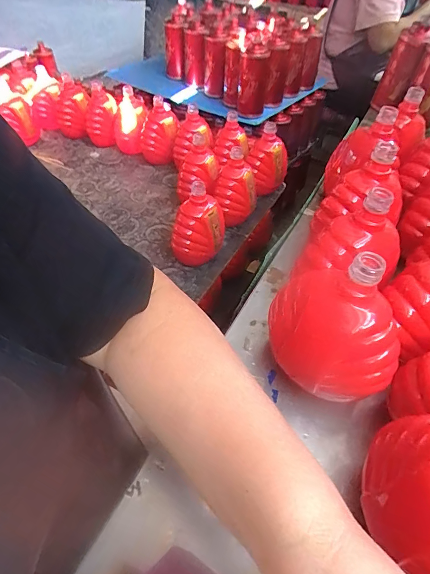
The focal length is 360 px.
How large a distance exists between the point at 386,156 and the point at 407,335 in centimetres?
22.4

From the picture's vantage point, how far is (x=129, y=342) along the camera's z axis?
0.268 m

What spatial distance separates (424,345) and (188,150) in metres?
0.747

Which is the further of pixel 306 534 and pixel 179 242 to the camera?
pixel 179 242

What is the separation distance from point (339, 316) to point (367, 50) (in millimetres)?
1096

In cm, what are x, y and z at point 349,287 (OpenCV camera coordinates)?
(11.6, 0.0, 31.5)

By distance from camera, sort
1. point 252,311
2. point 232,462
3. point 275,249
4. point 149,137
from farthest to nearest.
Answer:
point 149,137, point 275,249, point 252,311, point 232,462

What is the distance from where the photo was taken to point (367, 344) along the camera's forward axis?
32.4cm

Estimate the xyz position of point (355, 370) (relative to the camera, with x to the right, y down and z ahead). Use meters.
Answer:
(0.130, 0.078, 0.338)

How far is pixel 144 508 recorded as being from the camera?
317mm

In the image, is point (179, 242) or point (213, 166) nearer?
point (179, 242)

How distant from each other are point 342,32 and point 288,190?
22.91 inches

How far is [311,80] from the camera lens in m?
1.195

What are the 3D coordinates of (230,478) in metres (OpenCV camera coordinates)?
(0.008, 0.103, 0.196)

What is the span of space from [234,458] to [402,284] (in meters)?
0.281

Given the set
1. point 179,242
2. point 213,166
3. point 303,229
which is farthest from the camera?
point 213,166

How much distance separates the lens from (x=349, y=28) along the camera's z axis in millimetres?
1070

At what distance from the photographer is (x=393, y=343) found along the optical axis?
0.323 meters

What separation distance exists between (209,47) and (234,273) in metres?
0.684

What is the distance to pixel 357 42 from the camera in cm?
108.7

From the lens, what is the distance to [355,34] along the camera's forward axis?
1.066 metres

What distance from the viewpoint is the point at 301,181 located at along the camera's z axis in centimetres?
150.1

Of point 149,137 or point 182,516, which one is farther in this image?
point 149,137
